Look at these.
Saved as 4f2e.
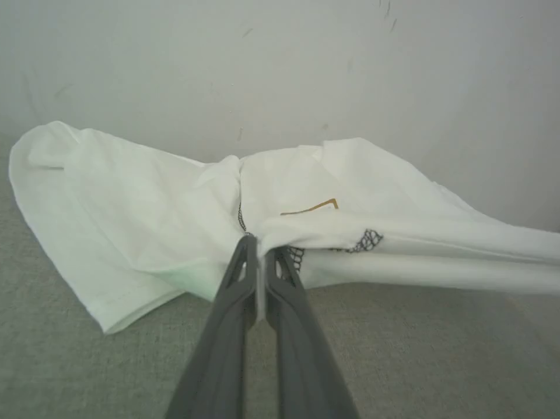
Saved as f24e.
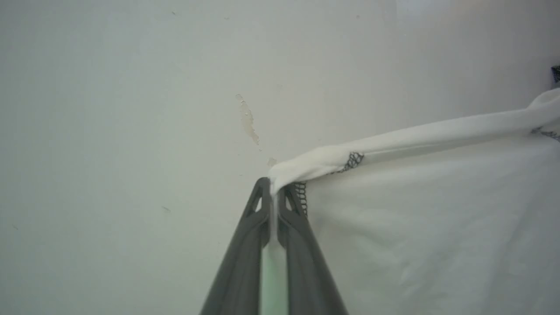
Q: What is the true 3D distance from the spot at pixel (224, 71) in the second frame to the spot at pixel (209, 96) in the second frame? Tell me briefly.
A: I get 0.036m.
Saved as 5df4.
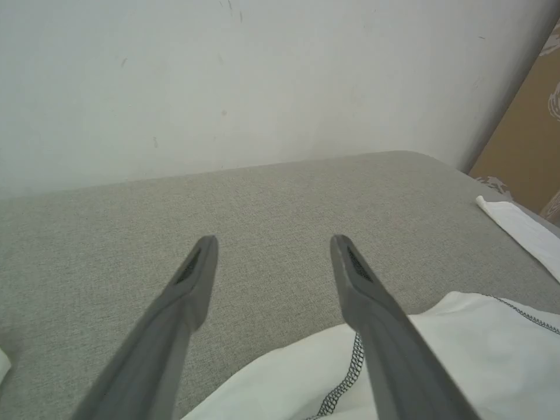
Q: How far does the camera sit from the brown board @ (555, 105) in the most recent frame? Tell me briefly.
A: About 0.773m from the camera.
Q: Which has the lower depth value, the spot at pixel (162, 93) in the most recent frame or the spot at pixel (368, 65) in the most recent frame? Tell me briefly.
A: I'd say the spot at pixel (162, 93) in the most recent frame.
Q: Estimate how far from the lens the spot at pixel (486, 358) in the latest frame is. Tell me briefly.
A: Roughly 0.203m.
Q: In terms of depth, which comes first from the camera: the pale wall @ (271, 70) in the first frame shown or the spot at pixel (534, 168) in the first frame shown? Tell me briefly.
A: Pretty sure it's the pale wall @ (271, 70) in the first frame shown.
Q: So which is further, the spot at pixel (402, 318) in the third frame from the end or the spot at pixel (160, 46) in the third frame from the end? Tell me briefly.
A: The spot at pixel (160, 46) in the third frame from the end, I'd say.
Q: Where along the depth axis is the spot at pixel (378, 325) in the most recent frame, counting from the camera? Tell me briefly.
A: The camera is 0.068m from the spot at pixel (378, 325) in the most recent frame.
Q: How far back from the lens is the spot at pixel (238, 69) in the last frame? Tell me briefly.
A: About 0.494m.
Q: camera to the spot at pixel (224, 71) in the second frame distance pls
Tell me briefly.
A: Estimated at 0.257m.
